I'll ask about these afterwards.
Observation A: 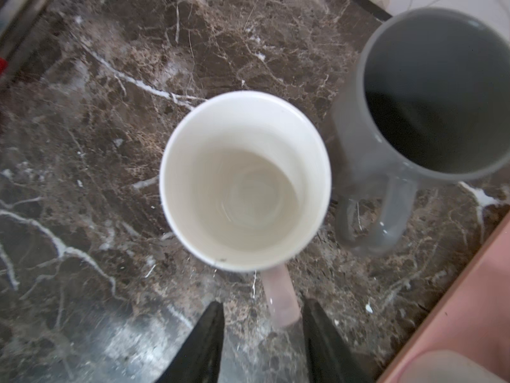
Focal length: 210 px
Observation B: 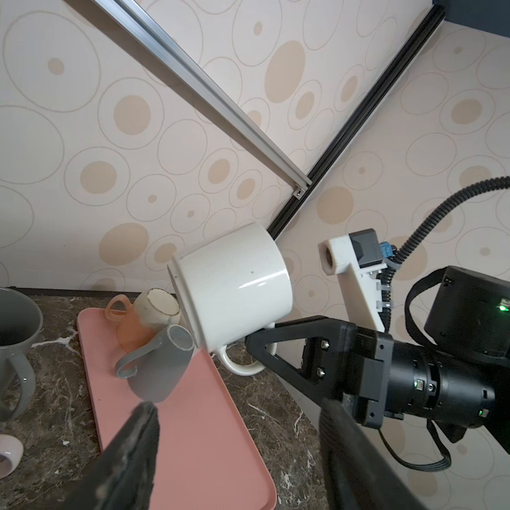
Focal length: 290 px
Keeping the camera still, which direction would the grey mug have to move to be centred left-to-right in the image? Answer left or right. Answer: right
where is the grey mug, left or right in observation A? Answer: right
